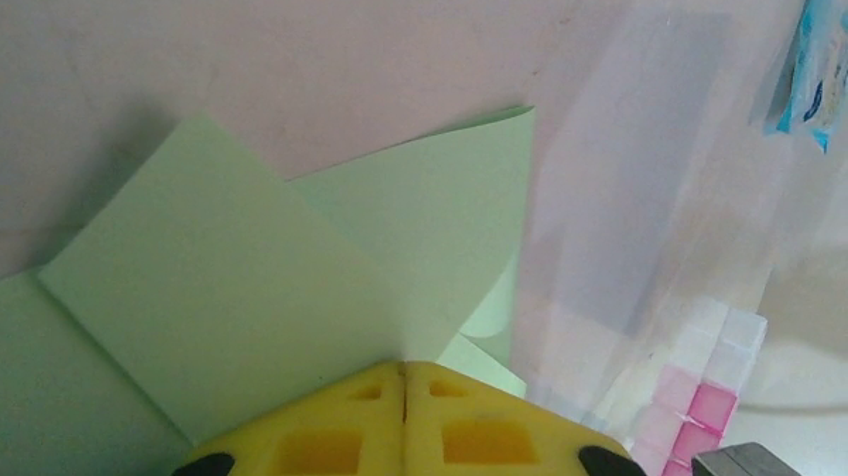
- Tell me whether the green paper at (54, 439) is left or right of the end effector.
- For the green paper at (54, 439), it's left.
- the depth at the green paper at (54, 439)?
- The camera is 5.3 centimeters from the green paper at (54, 439).
